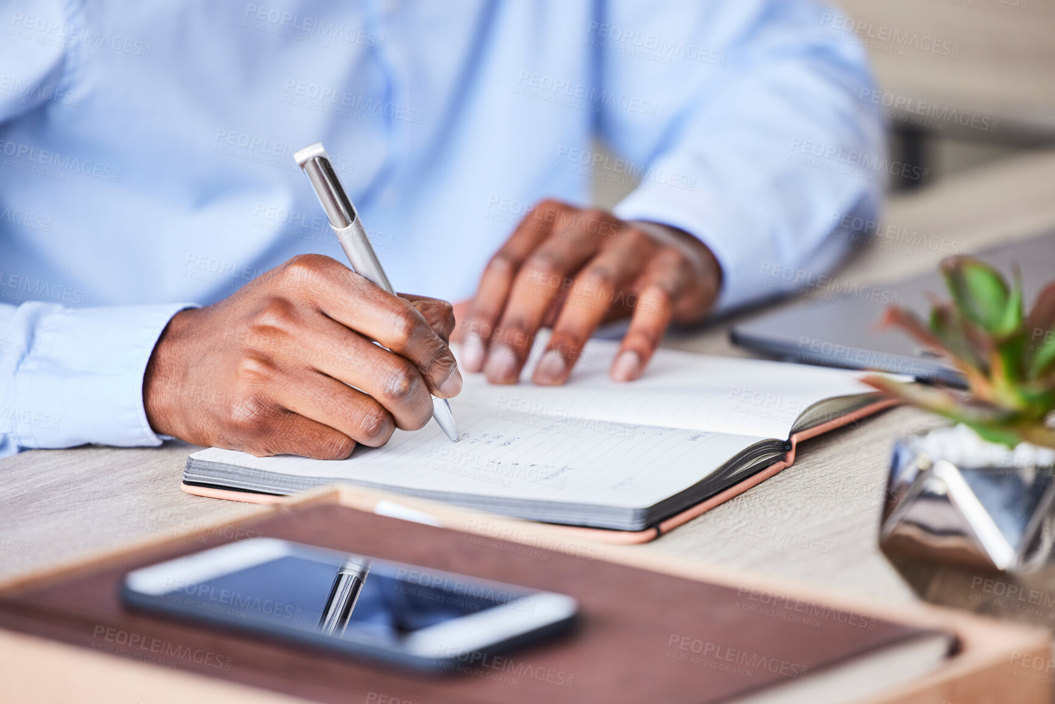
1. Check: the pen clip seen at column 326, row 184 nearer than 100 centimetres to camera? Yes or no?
yes
